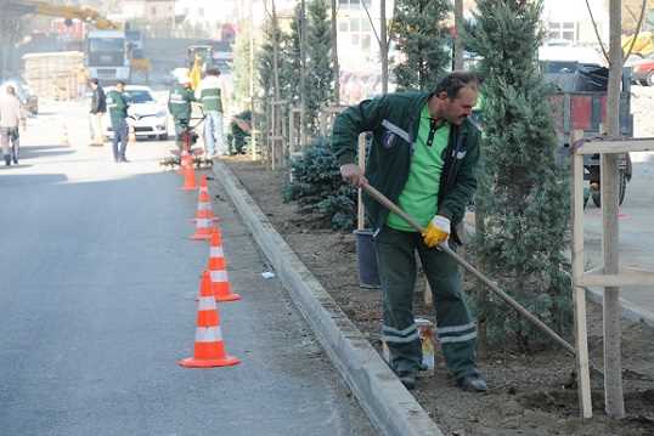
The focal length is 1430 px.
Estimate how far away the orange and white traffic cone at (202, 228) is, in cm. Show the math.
Opposite edges: (190, 237), (212, 219)
Physical size ≈ 33.5 cm
Size in the image = √((212 - 190)² + (237 - 219)²) = 28 px
Distance = focal length × physical size / size in the image = 1430 × 33.5 / 28 = 1710.9 cm
